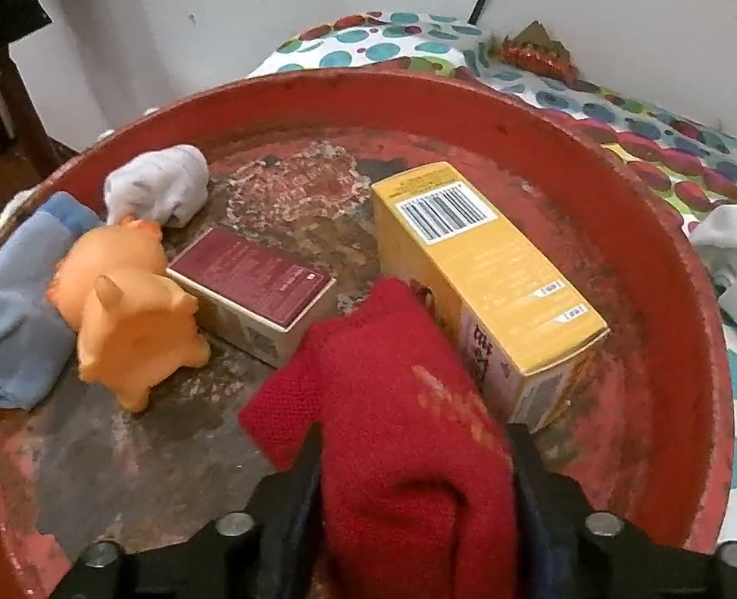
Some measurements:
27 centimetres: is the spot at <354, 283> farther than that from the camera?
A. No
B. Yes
A. No
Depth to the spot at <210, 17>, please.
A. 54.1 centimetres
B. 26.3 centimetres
A. 54.1 centimetres
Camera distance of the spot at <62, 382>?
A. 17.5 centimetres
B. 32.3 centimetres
A. 17.5 centimetres
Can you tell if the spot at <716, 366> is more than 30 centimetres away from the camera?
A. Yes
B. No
B. No
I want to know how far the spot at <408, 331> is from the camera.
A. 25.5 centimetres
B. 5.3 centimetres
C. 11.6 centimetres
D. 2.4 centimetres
C. 11.6 centimetres
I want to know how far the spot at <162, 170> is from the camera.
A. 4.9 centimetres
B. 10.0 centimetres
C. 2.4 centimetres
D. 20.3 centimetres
D. 20.3 centimetres
